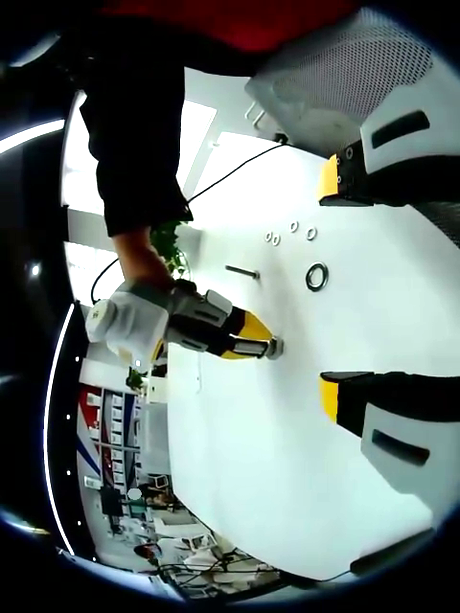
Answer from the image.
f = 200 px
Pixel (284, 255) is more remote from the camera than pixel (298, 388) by nine centimetres.
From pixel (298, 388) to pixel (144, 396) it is three hundred forty-two centimetres.
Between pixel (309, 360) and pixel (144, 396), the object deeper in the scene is pixel (144, 396).
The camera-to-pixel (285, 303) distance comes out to twenty-seven centimetres.
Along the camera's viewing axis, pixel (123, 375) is four hundred twenty-four centimetres out.
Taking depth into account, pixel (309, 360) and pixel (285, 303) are nine centimetres apart.
